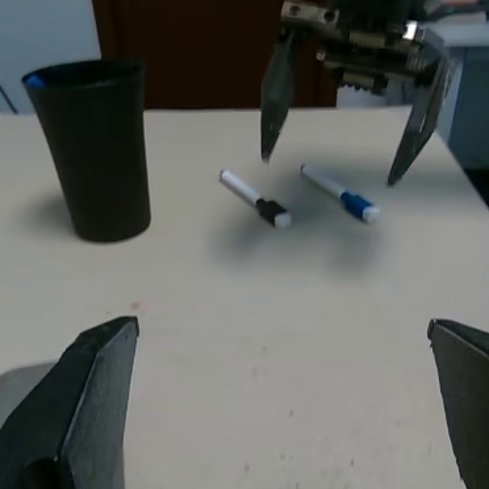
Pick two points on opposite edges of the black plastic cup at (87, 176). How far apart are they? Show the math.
Real size ≈ 12.9 cm
Endpoints: (82, 62), (90, 240)
Apparent size = √((90 - 82)² + (240 - 62)²) = 178 px
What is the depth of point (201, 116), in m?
0.636
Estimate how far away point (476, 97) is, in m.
1.871
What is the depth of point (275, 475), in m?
0.214
